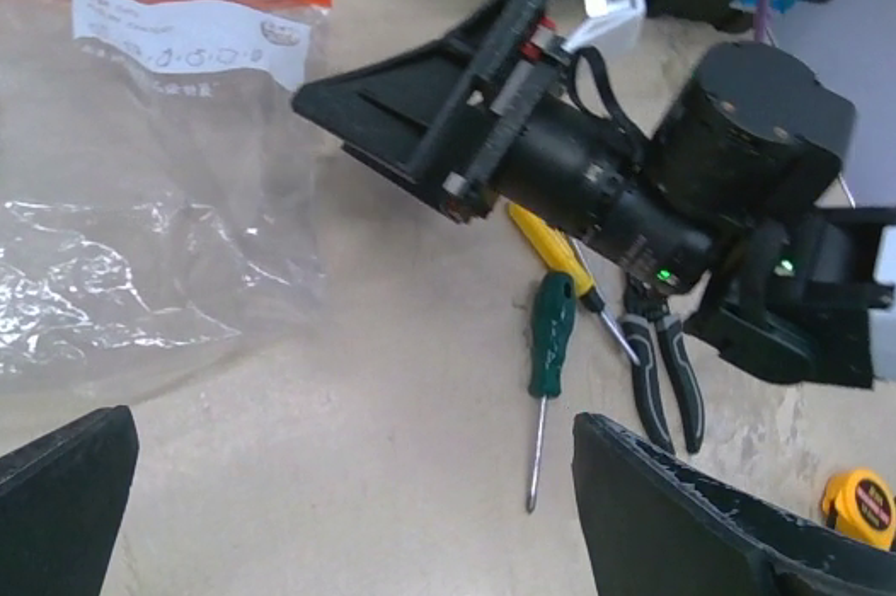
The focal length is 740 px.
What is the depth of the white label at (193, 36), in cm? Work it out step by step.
Physical span ~ 12.9 cm
Opposite edges: (73, 22), (307, 51)
Apparent span = sqrt((307 - 73)**2 + (51 - 22)**2) = 236 px
Distance from the camera = focal length * physical span / apparent span = 740 * 12.9 / 236 = 40.4 cm
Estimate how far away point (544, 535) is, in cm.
46.1
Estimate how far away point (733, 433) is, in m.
0.56
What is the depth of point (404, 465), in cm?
43.6
